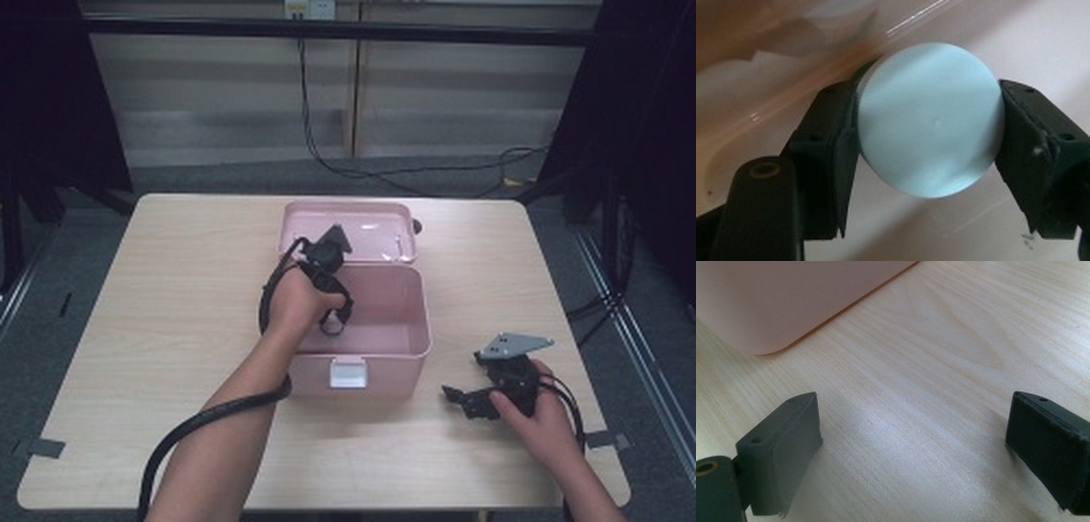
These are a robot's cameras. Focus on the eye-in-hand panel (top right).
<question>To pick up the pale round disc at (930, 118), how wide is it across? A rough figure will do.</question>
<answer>4 cm</answer>
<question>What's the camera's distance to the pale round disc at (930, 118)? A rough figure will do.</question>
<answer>9 cm</answer>
